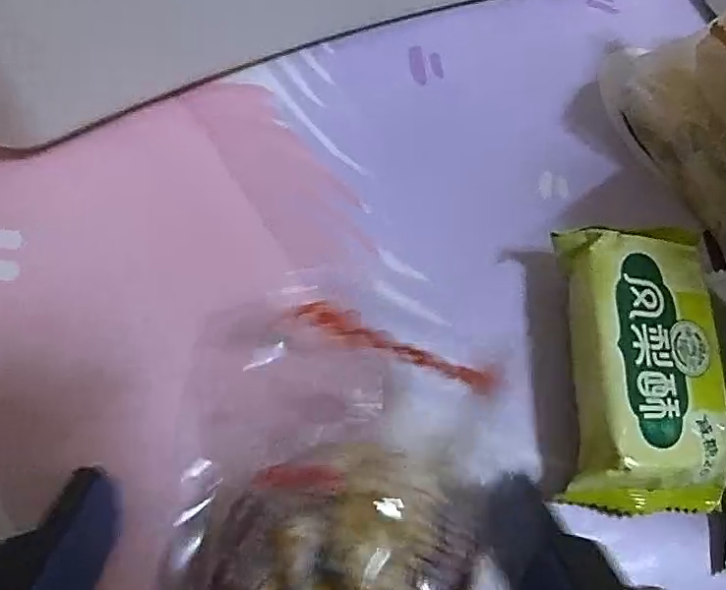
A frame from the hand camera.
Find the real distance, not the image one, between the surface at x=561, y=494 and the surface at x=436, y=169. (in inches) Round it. I'd say 3 inches.
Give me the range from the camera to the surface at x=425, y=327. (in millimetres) 140 millimetres, roughly.
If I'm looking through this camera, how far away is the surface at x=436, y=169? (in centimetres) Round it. Somewhere near 16 centimetres.
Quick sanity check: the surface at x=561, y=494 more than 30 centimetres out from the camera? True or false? false
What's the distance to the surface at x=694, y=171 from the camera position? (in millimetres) 157 millimetres or so.
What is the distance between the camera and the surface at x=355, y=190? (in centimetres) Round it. Somewhere near 15 centimetres.
